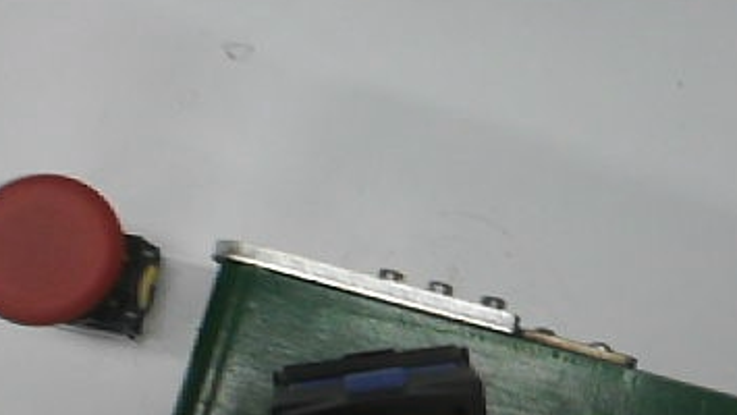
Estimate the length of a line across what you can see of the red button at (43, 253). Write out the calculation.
True span: about 3.7 cm
Opposite edges: (43, 175), (43, 324)
Span in pixels = 324 - 175 = 149 px
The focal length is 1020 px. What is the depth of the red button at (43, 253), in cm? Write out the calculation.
Depth = focal length * true span / span in pixels = 1020 * 3.7 / 149 = 25.3 cm
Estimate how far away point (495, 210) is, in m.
0.337
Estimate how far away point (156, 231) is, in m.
0.326
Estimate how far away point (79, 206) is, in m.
0.252
